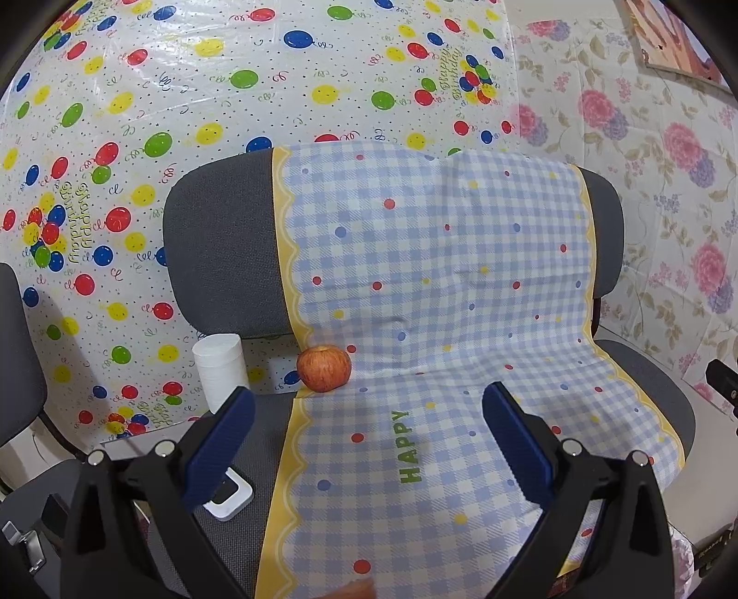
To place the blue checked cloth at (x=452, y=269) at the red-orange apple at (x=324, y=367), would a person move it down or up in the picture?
down

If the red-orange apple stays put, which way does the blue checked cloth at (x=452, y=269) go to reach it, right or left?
left

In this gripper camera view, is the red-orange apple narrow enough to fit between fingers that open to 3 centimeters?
no

